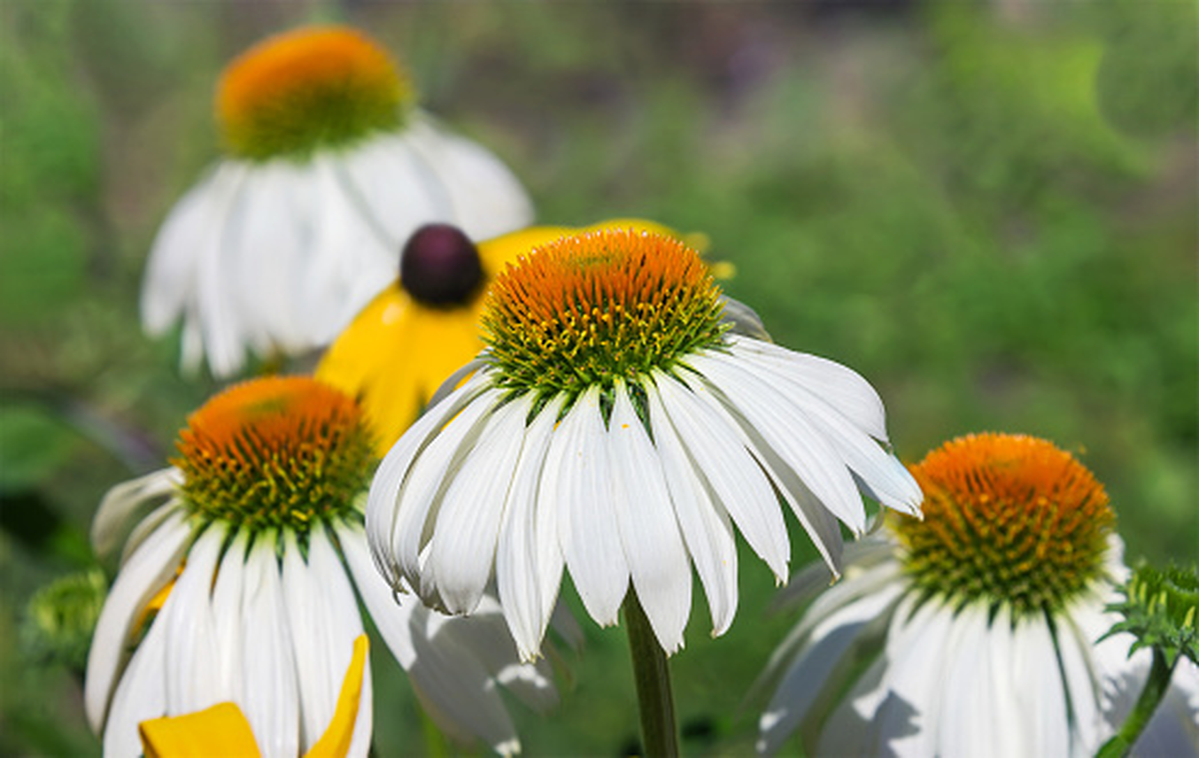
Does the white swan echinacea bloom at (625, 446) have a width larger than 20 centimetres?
No.
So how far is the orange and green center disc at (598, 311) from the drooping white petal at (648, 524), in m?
~0.041 metres.
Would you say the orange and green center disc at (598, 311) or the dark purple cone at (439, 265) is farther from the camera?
The dark purple cone.
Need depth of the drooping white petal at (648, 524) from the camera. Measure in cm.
~27.3 centimetres.
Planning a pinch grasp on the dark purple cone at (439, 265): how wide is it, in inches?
~0.6 inches.
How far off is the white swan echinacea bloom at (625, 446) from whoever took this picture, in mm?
~283 millimetres.
